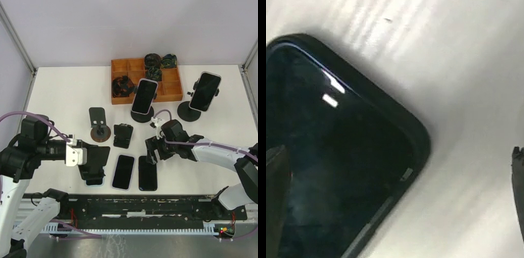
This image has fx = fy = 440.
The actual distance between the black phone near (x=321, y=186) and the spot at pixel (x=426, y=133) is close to 5 cm.
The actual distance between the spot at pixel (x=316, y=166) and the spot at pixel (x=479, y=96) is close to 7 cm.
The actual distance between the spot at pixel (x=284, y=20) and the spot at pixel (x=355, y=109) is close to 5 cm.
